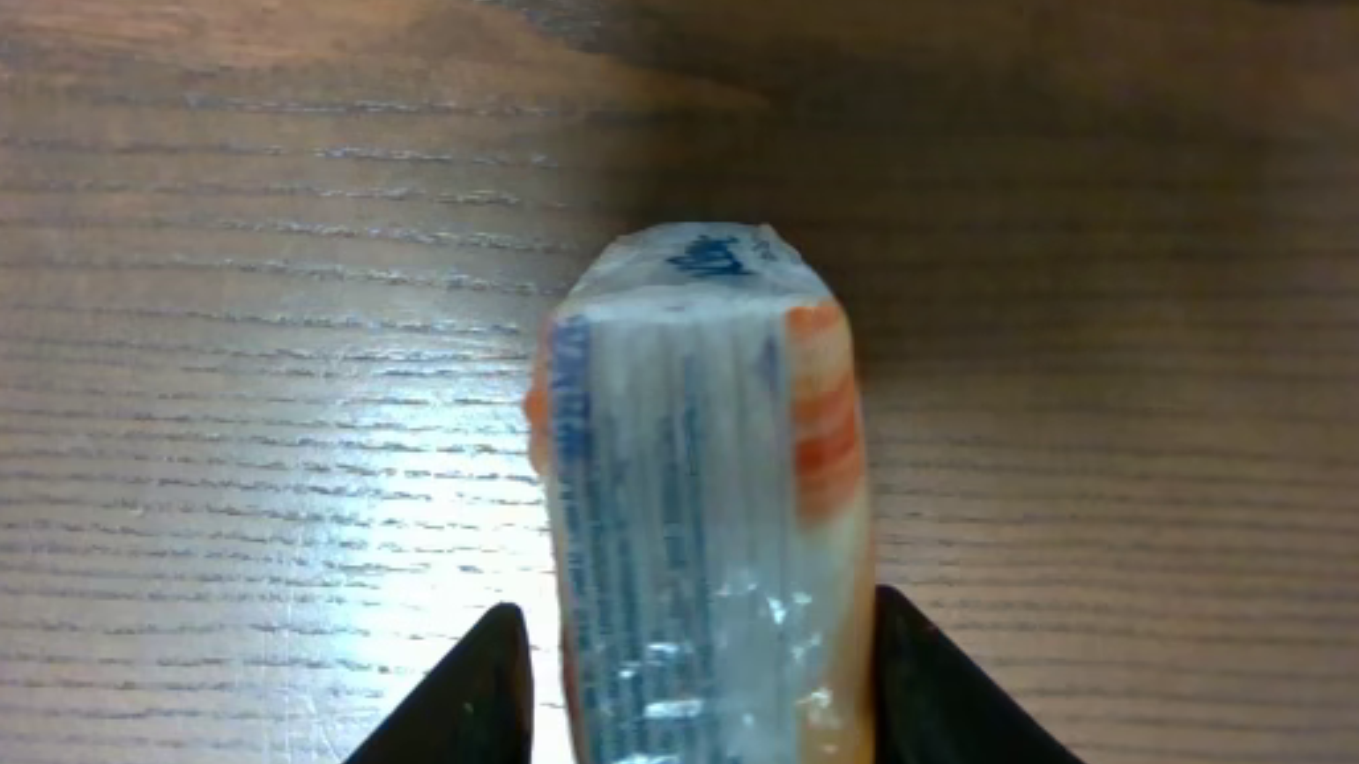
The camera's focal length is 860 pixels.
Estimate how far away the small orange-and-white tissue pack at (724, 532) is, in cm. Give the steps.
True size ≈ 2.8 cm
Opposite edges: (557, 544), (869, 522)
Size in the image = √((869 − 557)² + (544 − 522)²) = 313 px
Distance = focal length × true size / size in the image = 860 × 2.8 / 313 = 7.7 cm
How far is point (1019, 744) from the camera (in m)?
0.064
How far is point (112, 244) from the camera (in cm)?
11.8
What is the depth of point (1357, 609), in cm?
13.3
